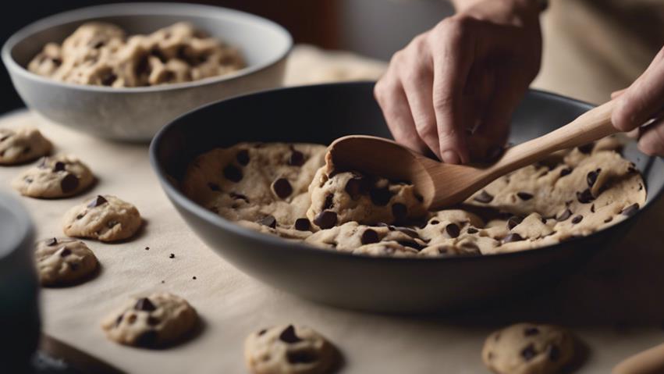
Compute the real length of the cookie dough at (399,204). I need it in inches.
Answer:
11.0 inches
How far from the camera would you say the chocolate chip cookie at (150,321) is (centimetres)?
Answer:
60.5 centimetres
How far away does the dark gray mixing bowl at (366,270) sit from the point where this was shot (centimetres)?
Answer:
57.7 centimetres
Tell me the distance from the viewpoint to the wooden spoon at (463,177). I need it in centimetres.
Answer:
71.4 centimetres
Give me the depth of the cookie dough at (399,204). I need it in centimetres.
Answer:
70.3 centimetres
